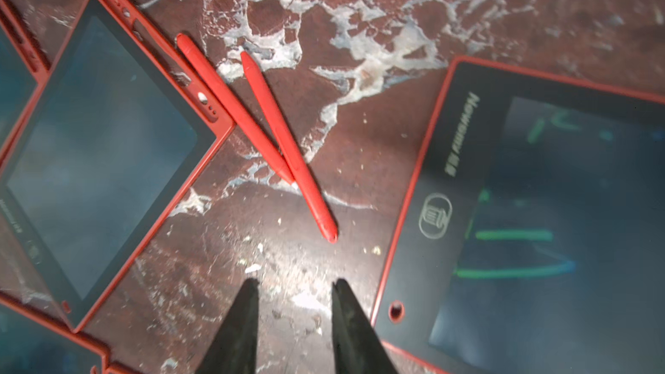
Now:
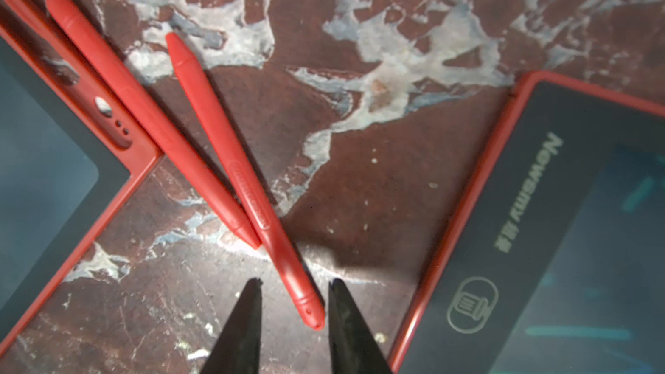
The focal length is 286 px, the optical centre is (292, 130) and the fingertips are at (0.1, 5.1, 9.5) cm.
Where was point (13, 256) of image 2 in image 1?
[140, 199]
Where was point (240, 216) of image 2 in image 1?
[282, 163]
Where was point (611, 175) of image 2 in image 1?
[517, 119]
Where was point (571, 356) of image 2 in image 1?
[511, 255]
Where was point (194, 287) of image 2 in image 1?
[251, 217]
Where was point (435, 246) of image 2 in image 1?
[408, 177]
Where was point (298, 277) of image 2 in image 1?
[319, 204]
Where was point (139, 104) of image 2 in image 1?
[224, 94]
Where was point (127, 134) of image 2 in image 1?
[215, 114]
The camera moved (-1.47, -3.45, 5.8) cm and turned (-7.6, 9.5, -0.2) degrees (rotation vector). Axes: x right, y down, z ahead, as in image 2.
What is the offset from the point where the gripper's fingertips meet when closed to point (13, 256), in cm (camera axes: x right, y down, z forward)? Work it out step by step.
Match in image 1: (140, 199)
Lens distortion: small
With the camera's turn undone = (140, 199) rotated by (7.6, -9.5, 0.2) degrees = (77, 165)
Parallax in y = 165 - 256 = -91 px
Pixels from centre = 165 - 130 = 35 px
Depth = (focal length × move down - pixels from centre × move ahead) / parallax = (286 × (-3.45) - 35 × 5.8) / (-91) = (-986.7 - 203) / (-91) = -1189.7 / (-91) = 13.1 cm
Right of the camera ≈ -12.8 cm
Down from the camera ≈ 5.4 cm
From the fingertips = (right, down, depth) - fingertips = (-12.8, 5.4, 13.1) - (0.1, 5.1, 9.5) = (-12.9, 0.3, 3.6) cm
Between the fingers? no
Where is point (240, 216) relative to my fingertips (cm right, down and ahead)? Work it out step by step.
Match in image 1: (282, 163)
Lens distortion: small
With the camera's turn undone = (282, 163) rotated by (7.6, -9.5, 0.2) degrees = (234, 125)
Parallax in y = 125 - 216 = -91 px
Pixels from centre = 125 - 130 = -5 px
Depth = (focal length × move down - pixels from centre × move ahead) / parallax = (286 × (-3.45) - (-5) × 5.8) / (-91) = (-986.7 - (-29)) / (-91) = -957.7 / (-91) = 10.5 cm
Right of the camera ≈ -1.9 cm
Down from the camera ≈ 2.9 cm
From the fingertips = (right, down, depth) - fingertips = (-1.9, 2.9, 10.5) - (0.1, 5.1, 9.5) = (-2.0, -2.2, 1.0) cm
Between the fingers? no
